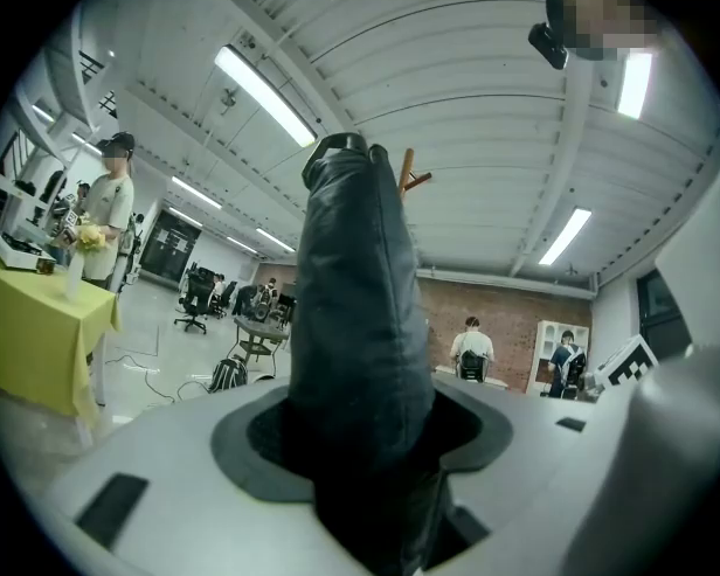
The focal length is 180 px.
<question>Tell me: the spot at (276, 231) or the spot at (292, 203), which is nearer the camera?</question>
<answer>the spot at (292, 203)</answer>
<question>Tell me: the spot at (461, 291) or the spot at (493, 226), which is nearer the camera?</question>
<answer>the spot at (493, 226)</answer>
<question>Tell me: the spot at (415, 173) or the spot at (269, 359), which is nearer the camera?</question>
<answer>the spot at (415, 173)</answer>
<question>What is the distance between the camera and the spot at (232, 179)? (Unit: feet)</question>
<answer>8.0 ft</answer>
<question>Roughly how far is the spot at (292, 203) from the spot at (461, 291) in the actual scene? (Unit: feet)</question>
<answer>12.0 ft</answer>
